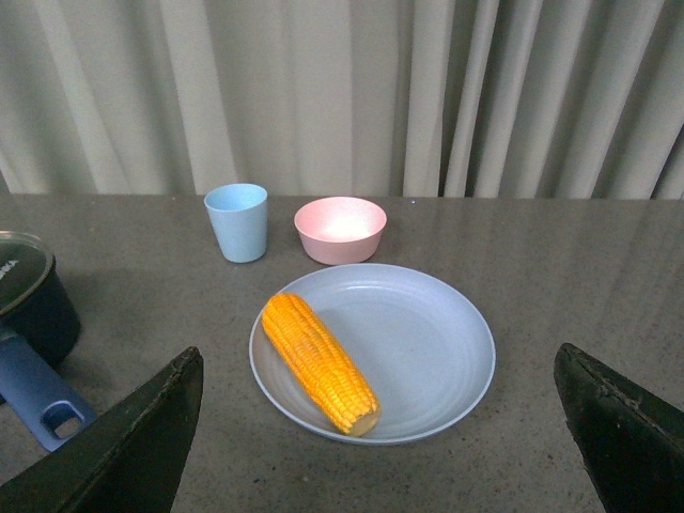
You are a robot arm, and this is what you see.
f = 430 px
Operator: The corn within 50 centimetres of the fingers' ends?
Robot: Yes.
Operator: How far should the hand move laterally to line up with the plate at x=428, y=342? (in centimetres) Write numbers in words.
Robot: Eight centimetres to the right.
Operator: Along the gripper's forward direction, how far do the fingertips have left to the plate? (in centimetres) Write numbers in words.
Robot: Twenty-five centimetres.
